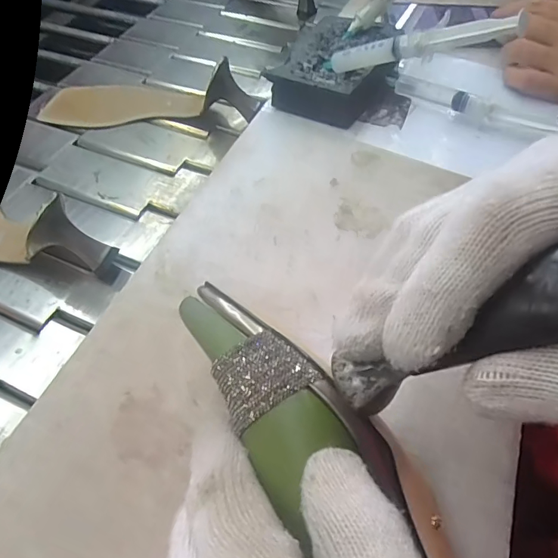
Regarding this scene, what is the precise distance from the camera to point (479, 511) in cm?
22.0

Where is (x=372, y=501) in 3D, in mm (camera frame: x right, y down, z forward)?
(29, 68, 138)

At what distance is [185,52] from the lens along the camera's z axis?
1.922 feet

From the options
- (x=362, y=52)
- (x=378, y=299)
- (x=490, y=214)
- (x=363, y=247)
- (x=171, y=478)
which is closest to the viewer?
(x=490, y=214)

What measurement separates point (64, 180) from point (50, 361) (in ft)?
0.655

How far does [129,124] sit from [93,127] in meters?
0.039

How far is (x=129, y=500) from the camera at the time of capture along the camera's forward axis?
0.224 metres

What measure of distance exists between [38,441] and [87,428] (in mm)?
25

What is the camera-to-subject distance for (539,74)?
40.2cm

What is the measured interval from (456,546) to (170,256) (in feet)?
0.774

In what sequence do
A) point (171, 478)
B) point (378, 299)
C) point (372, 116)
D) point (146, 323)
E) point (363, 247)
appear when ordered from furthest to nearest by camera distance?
point (372, 116)
point (363, 247)
point (146, 323)
point (171, 478)
point (378, 299)

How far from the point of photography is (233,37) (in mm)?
619

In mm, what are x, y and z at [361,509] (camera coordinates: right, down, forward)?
(24, 68, 134)

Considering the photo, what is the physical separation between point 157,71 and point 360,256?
0.407m

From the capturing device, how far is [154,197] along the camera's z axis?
1.394 ft

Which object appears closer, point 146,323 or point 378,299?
point 378,299

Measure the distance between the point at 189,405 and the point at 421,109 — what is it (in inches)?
12.89

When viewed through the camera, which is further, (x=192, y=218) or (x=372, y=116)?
(x=372, y=116)

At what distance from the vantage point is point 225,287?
11.60 inches

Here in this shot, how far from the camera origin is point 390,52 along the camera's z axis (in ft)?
1.136

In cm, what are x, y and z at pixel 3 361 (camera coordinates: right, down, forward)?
(-20.0, 6.0, 32.7)

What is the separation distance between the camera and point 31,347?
33.3 centimetres

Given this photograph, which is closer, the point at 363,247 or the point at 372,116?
the point at 363,247
